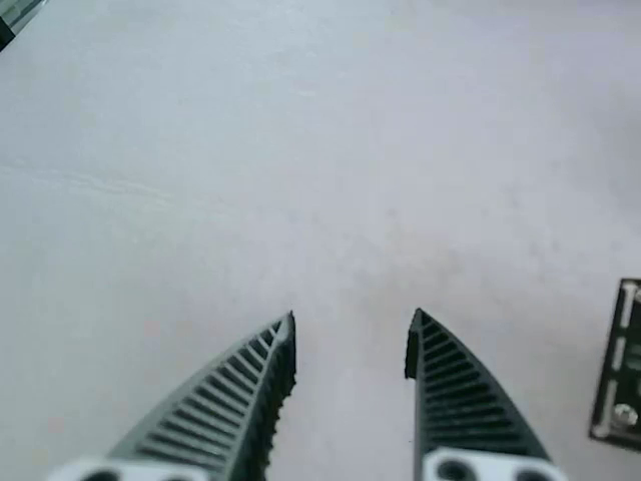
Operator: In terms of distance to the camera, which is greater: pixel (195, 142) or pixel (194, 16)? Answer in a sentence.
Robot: Of pixel (195, 142) and pixel (194, 16), the one sitting further away is pixel (194, 16).
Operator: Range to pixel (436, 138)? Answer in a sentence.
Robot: Relative to the camera, pixel (436, 138) sits at a depth of 9.7 inches.
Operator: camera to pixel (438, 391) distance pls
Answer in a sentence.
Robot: From the lens, pixel (438, 391) is about 4.0 inches away.
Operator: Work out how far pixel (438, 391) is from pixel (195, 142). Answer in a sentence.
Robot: The vector from pixel (438, 391) to pixel (195, 142) has a length of 8.2 inches.
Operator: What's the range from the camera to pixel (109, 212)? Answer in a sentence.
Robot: Relative to the camera, pixel (109, 212) sits at a depth of 9.8 inches.
